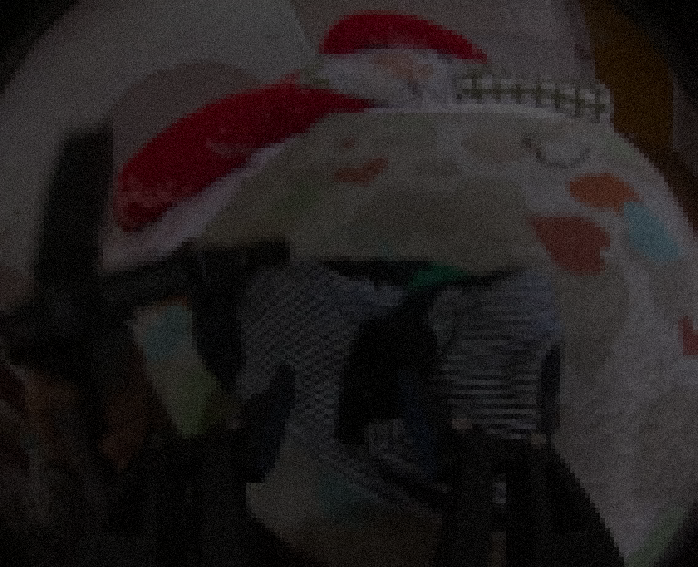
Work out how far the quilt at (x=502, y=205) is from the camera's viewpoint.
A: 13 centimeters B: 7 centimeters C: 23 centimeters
C: 23 centimeters
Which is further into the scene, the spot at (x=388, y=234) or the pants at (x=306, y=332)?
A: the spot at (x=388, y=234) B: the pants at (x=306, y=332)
A: the spot at (x=388, y=234)
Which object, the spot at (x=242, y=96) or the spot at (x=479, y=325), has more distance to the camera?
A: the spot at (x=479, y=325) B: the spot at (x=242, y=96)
B: the spot at (x=242, y=96)
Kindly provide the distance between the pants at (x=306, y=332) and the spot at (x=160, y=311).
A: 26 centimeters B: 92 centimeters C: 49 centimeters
A: 26 centimeters
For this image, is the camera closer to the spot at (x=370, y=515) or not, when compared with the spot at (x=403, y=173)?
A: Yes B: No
A: Yes
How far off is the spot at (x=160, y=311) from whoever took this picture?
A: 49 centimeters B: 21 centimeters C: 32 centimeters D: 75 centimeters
C: 32 centimeters
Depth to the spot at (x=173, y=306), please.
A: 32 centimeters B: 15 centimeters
A: 32 centimeters
